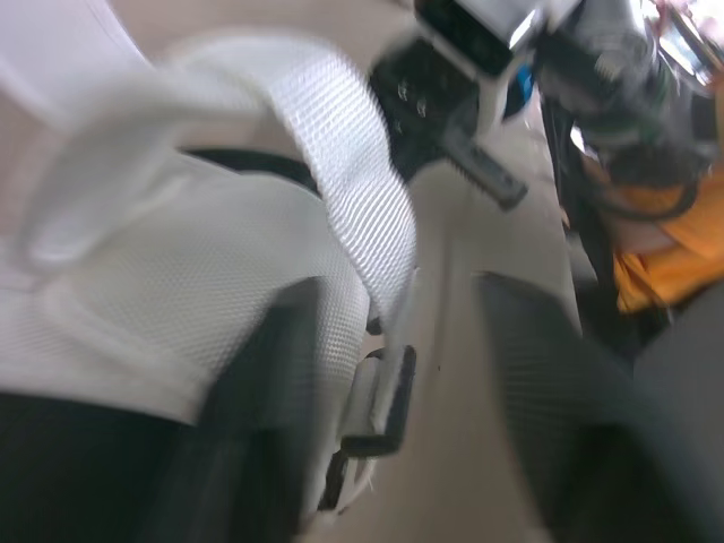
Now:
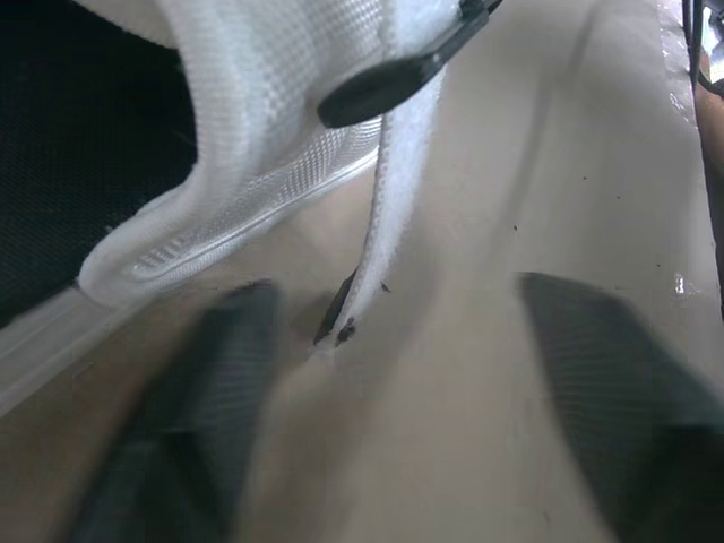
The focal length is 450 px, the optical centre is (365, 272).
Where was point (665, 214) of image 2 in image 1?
hidden
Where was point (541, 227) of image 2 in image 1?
[457, 358]
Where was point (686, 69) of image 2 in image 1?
[551, 174]
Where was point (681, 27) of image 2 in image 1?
[545, 138]
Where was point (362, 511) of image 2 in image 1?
out of view
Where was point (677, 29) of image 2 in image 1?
[542, 141]
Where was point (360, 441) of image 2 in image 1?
out of view
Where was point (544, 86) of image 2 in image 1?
[448, 229]
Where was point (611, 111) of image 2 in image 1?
[499, 236]
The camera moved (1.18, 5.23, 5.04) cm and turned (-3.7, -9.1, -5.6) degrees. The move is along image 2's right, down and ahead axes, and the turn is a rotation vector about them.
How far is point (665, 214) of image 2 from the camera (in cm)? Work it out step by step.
Match in image 1: hidden, so can't triangulate
Depth ≈ 21.4 cm
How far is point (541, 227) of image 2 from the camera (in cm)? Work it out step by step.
Match in image 1: (457, 358)
Lens distortion: small
With the camera's turn undone = (457, 358) rotated by (3.7, 9.1, 5.6) degrees = (525, 344)
Disparity in y = 344 - 227 = 117 px
Pixels from centre = 344 - 272 = 72 px
Depth = (focal length * move down - pixels from centre * move ahead) / disparity = (450 * 5.23 - 72 * 5.04) / 117 = (2353.5 - 362.88) / 117 = 1990.62 / 117 = 17.0 cm
